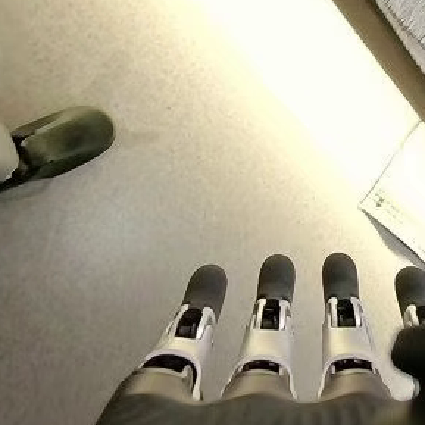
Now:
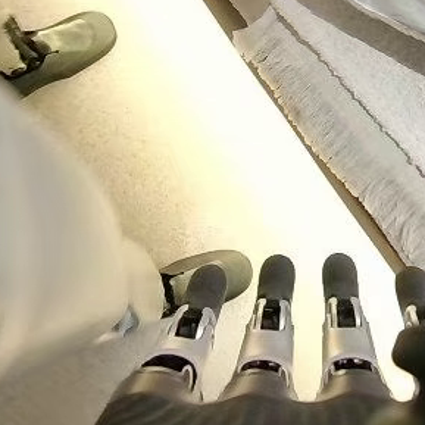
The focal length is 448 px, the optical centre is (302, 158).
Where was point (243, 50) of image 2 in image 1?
out of view
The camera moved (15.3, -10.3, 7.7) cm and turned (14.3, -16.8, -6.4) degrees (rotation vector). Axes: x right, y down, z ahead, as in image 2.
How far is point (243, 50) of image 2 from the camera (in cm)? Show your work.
In image 1: out of view, so can't triangulate
Depth ≈ 40.6 cm
